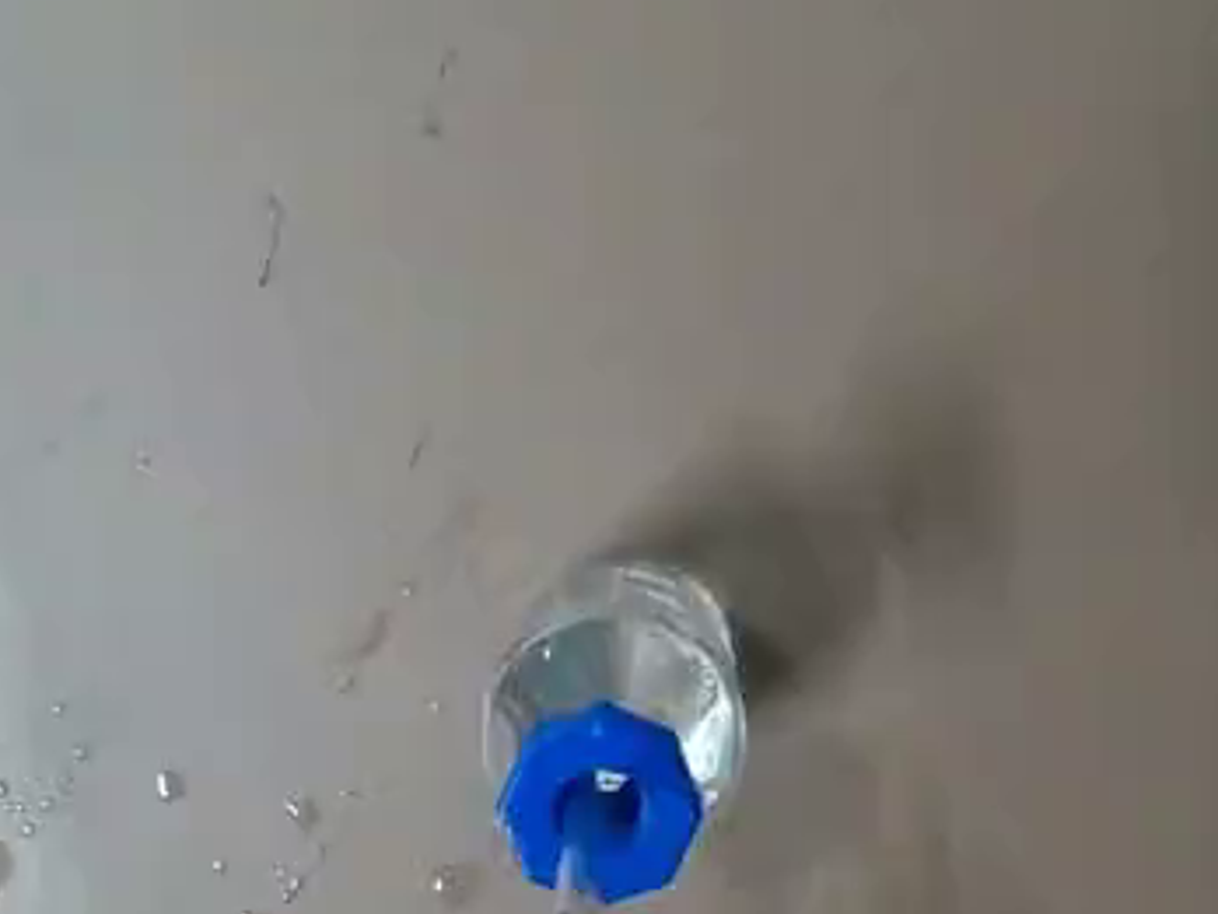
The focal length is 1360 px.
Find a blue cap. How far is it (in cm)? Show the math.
Position in the image: (628, 821)
Opposite edges: (514, 767), (691, 843)
Size in the image = √((691 - 514)² + (843 - 767)²) = 193 px
Real size ≈ 3.4 cm
Distance = focal length · real size / size in the image = 1360 · 3.4 / 193 = 24.0 cm
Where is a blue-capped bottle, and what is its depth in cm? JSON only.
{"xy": [614, 705], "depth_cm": 24.5}
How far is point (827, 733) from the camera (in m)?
0.35
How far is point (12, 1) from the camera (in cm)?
30.7
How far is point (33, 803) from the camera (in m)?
0.35
